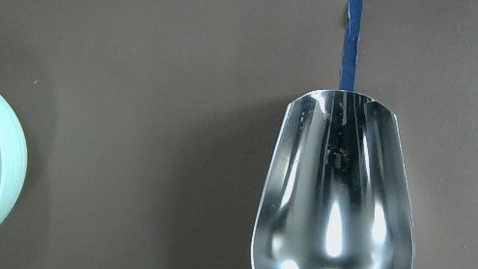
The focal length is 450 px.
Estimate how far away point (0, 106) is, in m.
0.288
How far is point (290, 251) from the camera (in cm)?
27.7
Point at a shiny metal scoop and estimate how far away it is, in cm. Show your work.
Location: (334, 252)
Opposite edges: (259, 209), (409, 209)
Apparent span = 409 - 259 = 150 px
Real span ~ 9.4 cm
Depth = focal length * real span / apparent span = 450 * 9.4 / 150 = 28.2 cm
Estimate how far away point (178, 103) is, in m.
0.314
